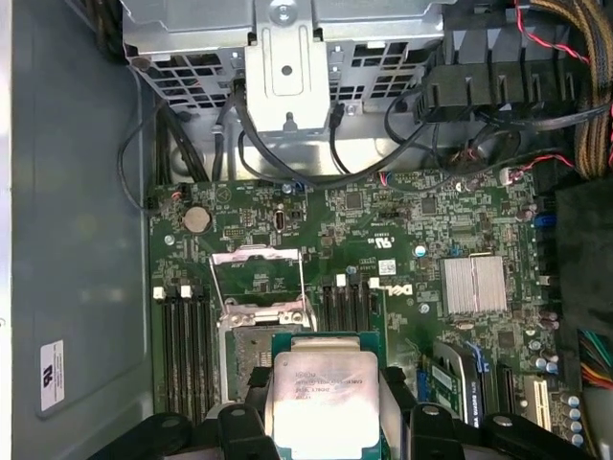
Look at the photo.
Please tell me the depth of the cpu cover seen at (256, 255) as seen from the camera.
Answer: About 29.6 centimetres.
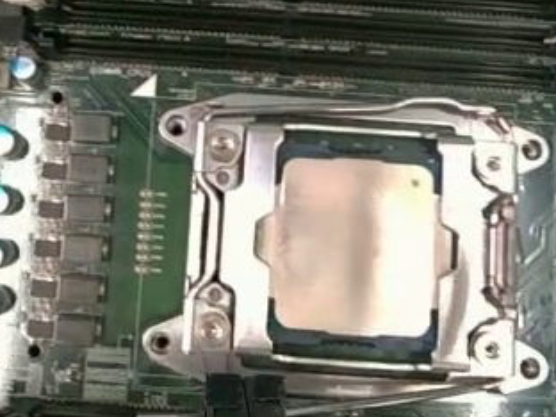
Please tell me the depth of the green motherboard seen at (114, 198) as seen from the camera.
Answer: About 18.2 centimetres.
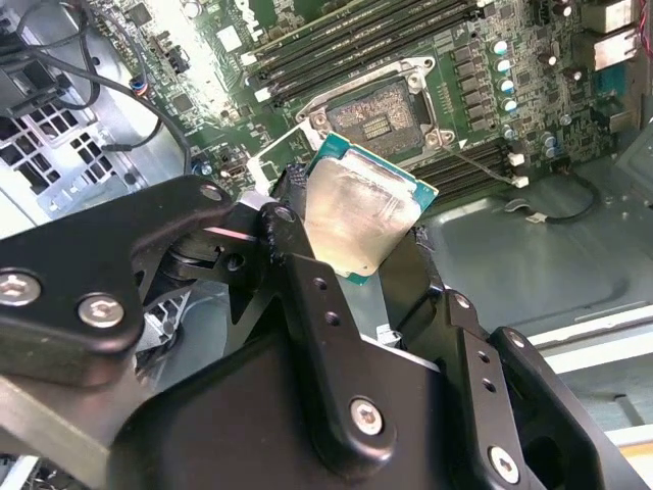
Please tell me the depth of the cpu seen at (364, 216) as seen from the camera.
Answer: About 14.5 centimetres.
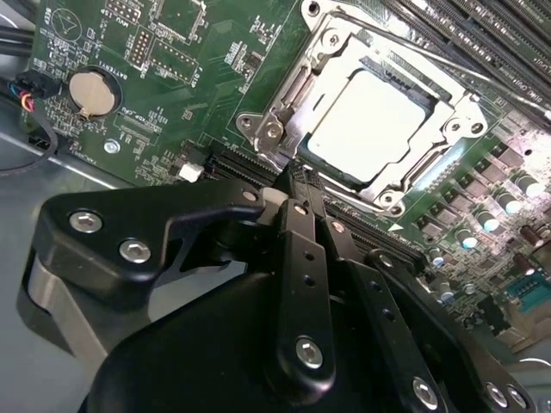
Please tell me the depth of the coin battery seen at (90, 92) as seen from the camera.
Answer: About 15.1 centimetres.
